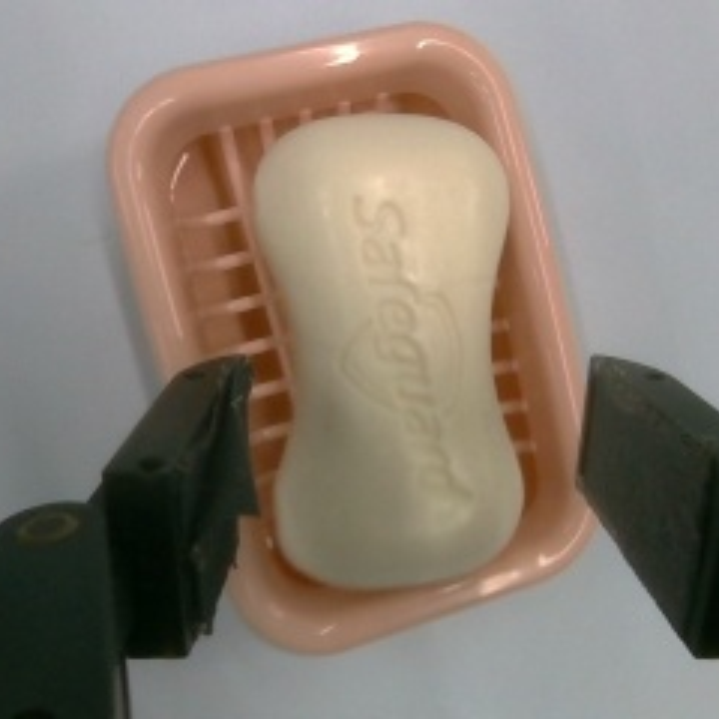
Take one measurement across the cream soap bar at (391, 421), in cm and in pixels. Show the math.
Actual size: about 9.3 cm
Endpoints: (376, 116), (400, 589)
Size in pixels = sqrt((400 - 376)^2 + (589 - 116)^2) = 474 px
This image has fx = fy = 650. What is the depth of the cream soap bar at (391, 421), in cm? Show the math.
Distance from the camera = focal length * actual size / size in pixels = 650 * 9.3 / 474 = 12.8 cm
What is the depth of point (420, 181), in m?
0.12
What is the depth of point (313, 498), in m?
0.13
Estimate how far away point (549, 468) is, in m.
0.16
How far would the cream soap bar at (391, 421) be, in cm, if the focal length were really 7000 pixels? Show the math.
Distance from the camera = focal length * actual size / size in pixels = 7000 * 9.3 / 474 = 137.3 cm
